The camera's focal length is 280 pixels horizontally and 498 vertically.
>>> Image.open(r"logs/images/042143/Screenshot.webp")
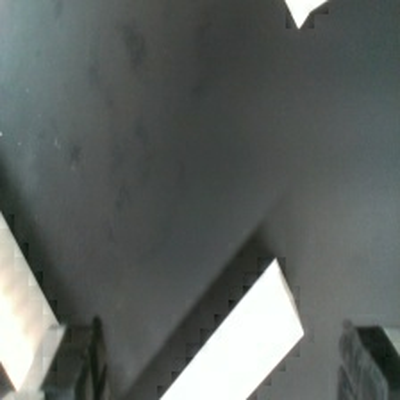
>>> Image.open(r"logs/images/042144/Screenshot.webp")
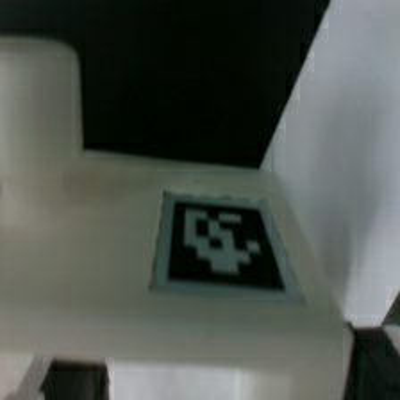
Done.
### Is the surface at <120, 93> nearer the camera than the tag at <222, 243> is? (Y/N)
N

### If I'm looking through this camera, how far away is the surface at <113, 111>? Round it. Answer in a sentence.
The camera is separated from the surface at <113, 111> by 8 cm.

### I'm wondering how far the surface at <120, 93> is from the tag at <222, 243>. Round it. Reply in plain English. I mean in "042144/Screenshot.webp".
Straight-line distance, the tag at <222, 243> to the surface at <120, 93>: 4 cm.

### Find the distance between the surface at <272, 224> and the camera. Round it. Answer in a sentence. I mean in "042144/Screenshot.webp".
Looking through the camera, the surface at <272, 224> is about 7 cm away.

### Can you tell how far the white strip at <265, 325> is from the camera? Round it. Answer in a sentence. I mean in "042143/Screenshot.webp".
As far as I can tell, the white strip at <265, 325> is 18 cm from the camera.

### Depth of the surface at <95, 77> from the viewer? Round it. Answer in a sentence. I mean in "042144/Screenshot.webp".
The photo places the surface at <95, 77> at a depth of 8 cm.

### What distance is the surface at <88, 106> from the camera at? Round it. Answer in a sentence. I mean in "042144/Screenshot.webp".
The range from the camera to the surface at <88, 106> is 8 cm.

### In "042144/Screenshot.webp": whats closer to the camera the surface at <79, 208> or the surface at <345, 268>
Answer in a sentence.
The surface at <79, 208> and the surface at <345, 268> differ in depth, and the closer of them is the surface at <79, 208>.

